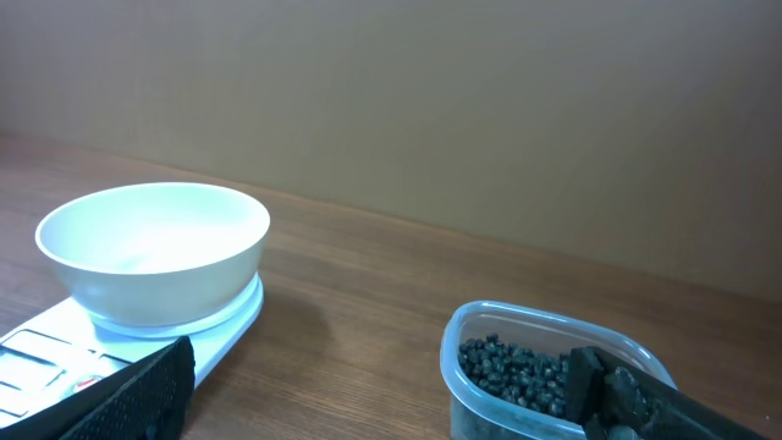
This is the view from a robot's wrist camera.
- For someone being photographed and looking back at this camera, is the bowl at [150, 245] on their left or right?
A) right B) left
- A
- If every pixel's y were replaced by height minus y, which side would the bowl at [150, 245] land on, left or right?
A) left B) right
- A
